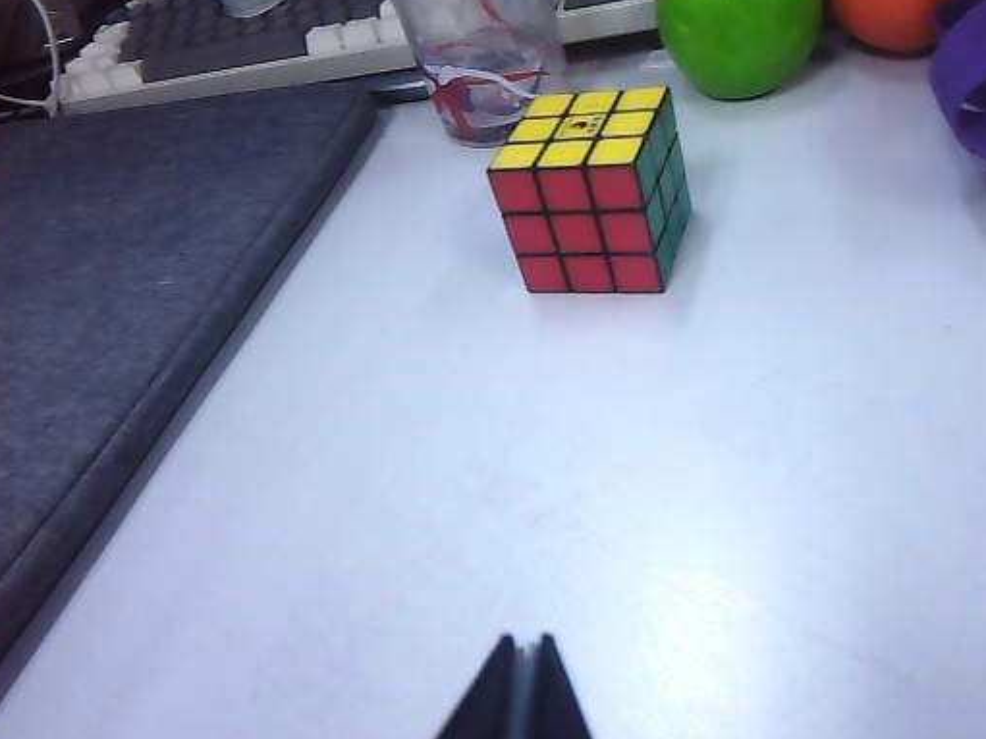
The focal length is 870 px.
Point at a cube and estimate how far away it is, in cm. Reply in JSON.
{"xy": [589, 176], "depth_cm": 30.9}
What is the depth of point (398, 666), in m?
0.235
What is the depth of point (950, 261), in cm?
31.3
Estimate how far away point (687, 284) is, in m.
0.336
